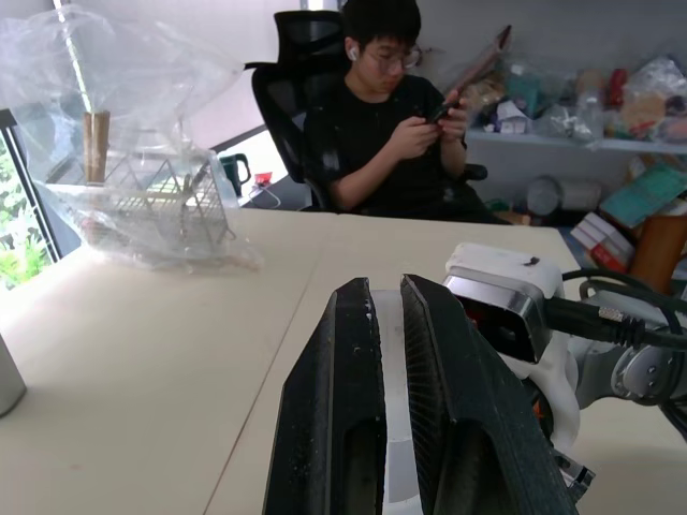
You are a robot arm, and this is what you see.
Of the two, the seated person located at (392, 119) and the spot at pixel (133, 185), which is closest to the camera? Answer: The spot at pixel (133, 185).
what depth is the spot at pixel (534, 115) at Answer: 147.3 cm.
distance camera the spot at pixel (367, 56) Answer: 101.6 cm.
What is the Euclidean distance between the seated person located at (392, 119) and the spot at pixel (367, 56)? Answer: 17.9 cm.
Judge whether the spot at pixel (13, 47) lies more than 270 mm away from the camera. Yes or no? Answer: Yes.
